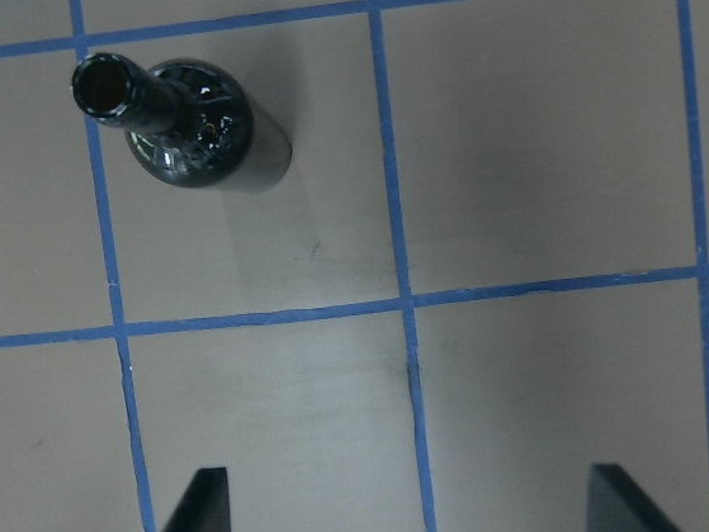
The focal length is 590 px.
how far between the surface at column 657, row 112 and the surface at column 64, row 443
Answer in a sentence.
Measured in 3D, the distance from the surface at column 657, row 112 to the surface at column 64, row 443 is 56.3 centimeters.
how far away is the surface at column 274, row 378 from the camera in this shot
Answer in a sentence.
Seen from the camera, the surface at column 274, row 378 lies at a depth of 49.3 centimeters.
From the surface at column 283, row 15, how far is the surface at column 274, row 378? Answer in a sentence.
The direct distance between the surface at column 283, row 15 and the surface at column 274, row 378 works out to 29.5 centimeters.
How distant is the surface at column 3, row 340 from the surface at column 369, row 286? Answer in a sentence.
A straight line from the surface at column 369, row 286 to the surface at column 3, row 340 would be 31.5 centimeters long.
depth from camera for the surface at column 657, row 112
Answer in a sentence.
The distance from the camera to the surface at column 657, row 112 comes out to 46.2 centimeters.
Let me know the depth of the surface at column 64, row 443. Answer in a sentence.
From where the picture was taken, the surface at column 64, row 443 is about 50.5 centimeters away.
If I'm looking through this camera, how far away is the surface at column 283, row 15? Answer in a sentence.
The z-distance from the camera to the surface at column 283, row 15 is 46.8 centimeters.
